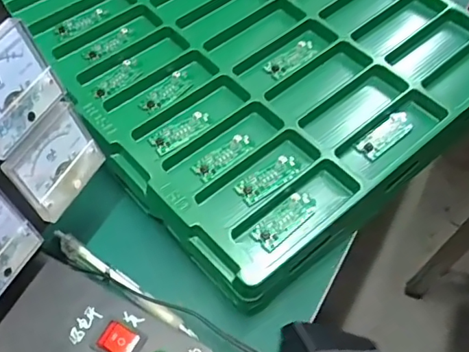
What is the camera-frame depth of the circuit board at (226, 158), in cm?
44.4
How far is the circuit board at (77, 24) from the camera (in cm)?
53.2
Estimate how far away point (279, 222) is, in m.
0.407
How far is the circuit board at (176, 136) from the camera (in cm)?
45.7
